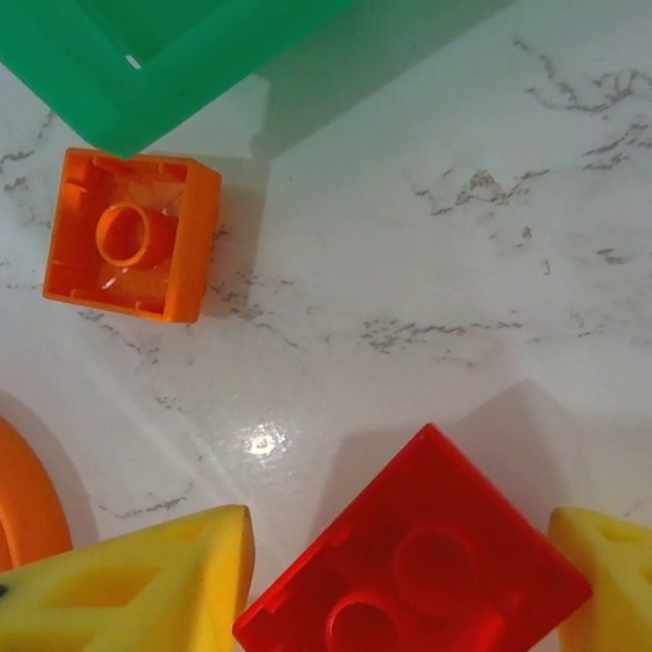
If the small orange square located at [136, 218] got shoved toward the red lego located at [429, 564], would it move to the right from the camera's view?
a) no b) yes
b) yes
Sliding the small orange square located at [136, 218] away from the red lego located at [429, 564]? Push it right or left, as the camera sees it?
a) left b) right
a) left
